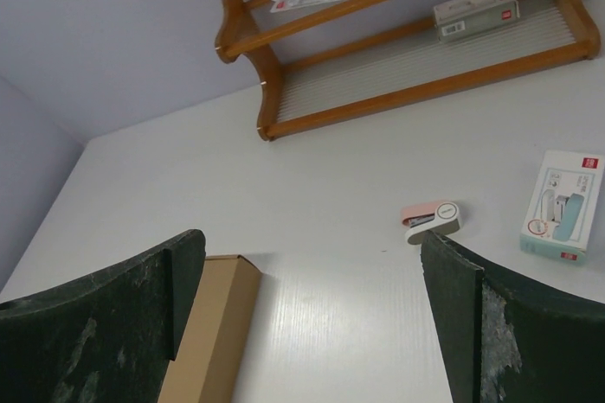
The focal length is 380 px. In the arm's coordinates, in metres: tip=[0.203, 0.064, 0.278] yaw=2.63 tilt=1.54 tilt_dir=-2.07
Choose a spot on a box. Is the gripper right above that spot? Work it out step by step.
Box: pixel (560, 216)
Where the gripper would land: (431, 382)
Error right in the image: about 0.151 m
Error up in the image: about 0.128 m
Image right, in the arm's axes = (cos(yaw), sin(yaw)) = (cos(2.63), sin(2.63)) = (-0.872, 0.490)
Image up, in the arm's axes = (-sin(yaw), cos(yaw)) = (-0.490, -0.872)
Move = error right * image right + error up * image up = 0.151 * (-0.872, 0.490) + 0.128 * (-0.490, -0.872) = (-0.194, -0.038) m
Target = tip + move = (0.203, 0.064) + (-0.194, -0.038) = (0.009, 0.026) m
Distance to move = sqrt((-0.194)^2 + (-0.038)^2) = 0.198 m
Lined up (within 0.02 m)? 0.198 >= 0.02, so no
